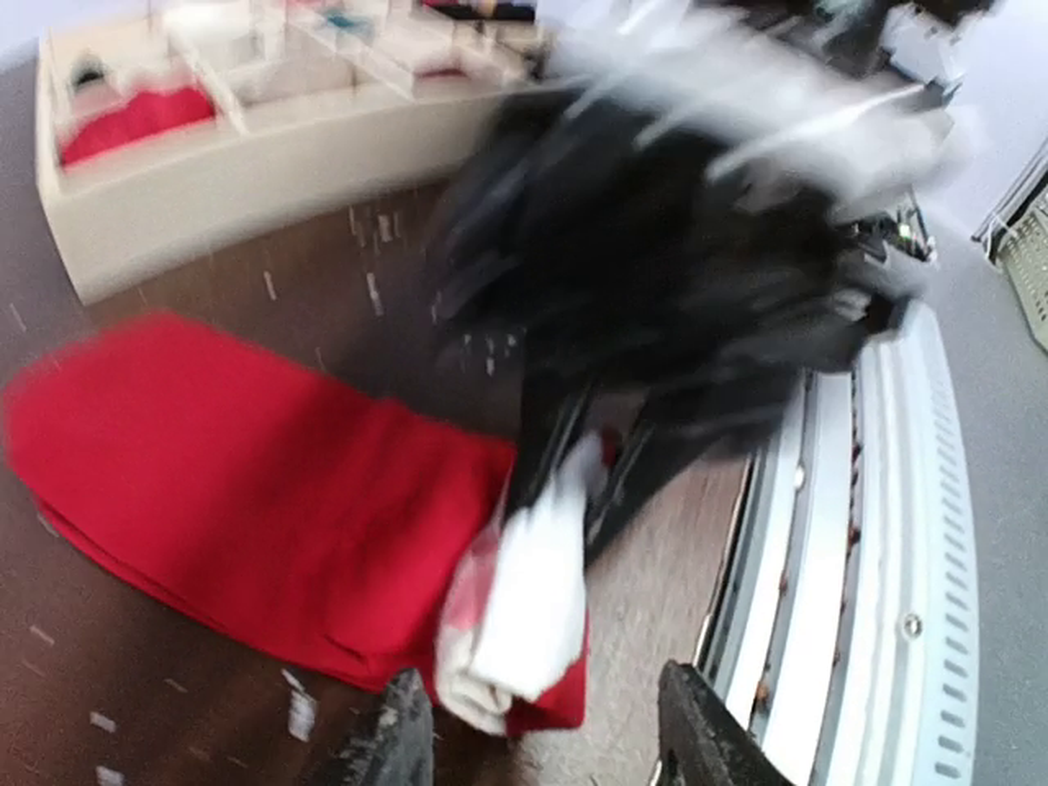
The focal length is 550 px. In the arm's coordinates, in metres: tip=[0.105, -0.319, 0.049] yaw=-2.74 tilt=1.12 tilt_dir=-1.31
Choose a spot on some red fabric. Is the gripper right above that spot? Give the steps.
Red fabric: pixel (289, 508)
Where the gripper would land: (533, 696)
Offset right in the picture: about -0.064 m
Offset up in the picture: about 0.050 m
Picture right, in the arm's axes = (cos(yaw), sin(yaw)) = (cos(-2.74), sin(-2.74)) = (-0.920, -0.391)
Picture up, in the arm's axes = (-sin(yaw), cos(yaw)) = (0.391, -0.920)
Move = offset right * picture right + offset up * picture up = -0.064 * (-0.920, -0.391) + 0.050 * (0.391, -0.920) = (0.078, -0.021) m
Target = tip + move = (0.105, -0.319) + (0.078, -0.021) = (0.183, -0.340) m
Length of the move = sqrt(0.078^2 + (-0.021)^2) = 0.081 m
Lined up (within 0.02 m)? 0.081 >= 0.02, so no
